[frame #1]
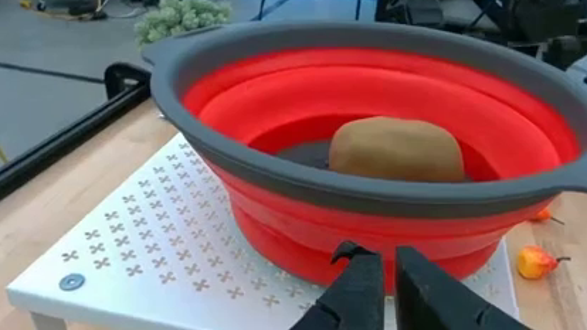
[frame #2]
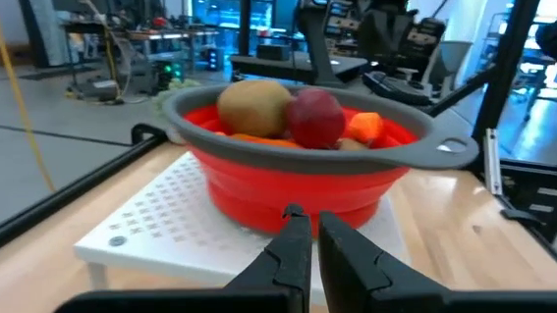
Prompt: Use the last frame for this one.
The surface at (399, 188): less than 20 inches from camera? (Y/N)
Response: N.

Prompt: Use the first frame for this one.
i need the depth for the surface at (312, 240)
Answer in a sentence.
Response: The z-distance from the camera to the surface at (312, 240) is 6.7 inches.

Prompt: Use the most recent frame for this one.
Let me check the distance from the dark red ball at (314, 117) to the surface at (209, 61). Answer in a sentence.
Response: The distance from the dark red ball at (314, 117) to the surface at (209, 61) is 231.3 inches.

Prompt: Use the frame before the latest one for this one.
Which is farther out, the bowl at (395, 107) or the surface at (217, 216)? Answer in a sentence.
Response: Checking the bowl at (395, 107) against the surface at (217, 216), the farther from the camera turns out to be the bowl at (395, 107).

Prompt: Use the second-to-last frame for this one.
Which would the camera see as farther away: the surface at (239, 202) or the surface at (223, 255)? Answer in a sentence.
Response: Between the surface at (239, 202) and the surface at (223, 255), the greater distance from the camera belongs to the surface at (223, 255).

